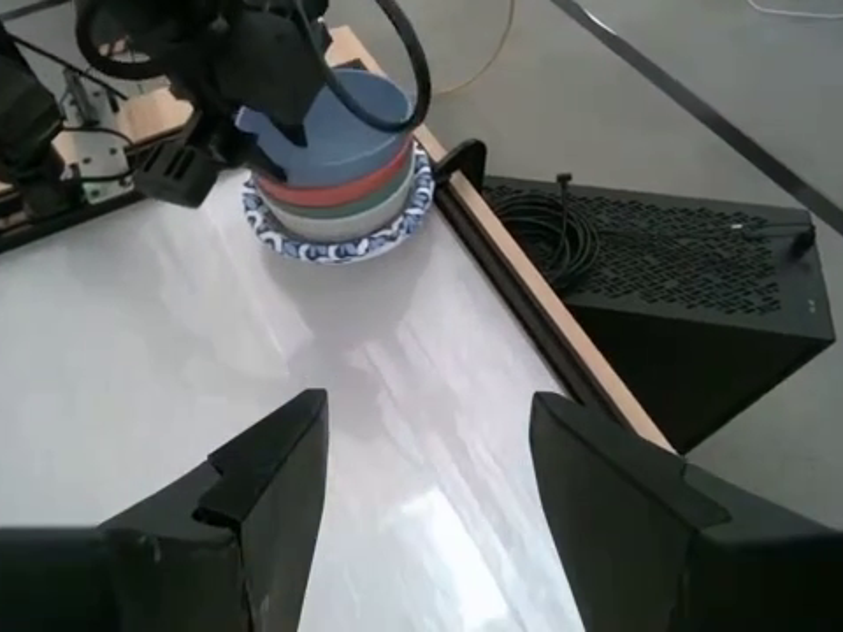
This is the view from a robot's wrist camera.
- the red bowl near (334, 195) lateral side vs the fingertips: left
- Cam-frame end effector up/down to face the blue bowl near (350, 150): up
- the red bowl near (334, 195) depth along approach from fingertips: 38 cm
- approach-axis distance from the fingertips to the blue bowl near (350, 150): 39 cm
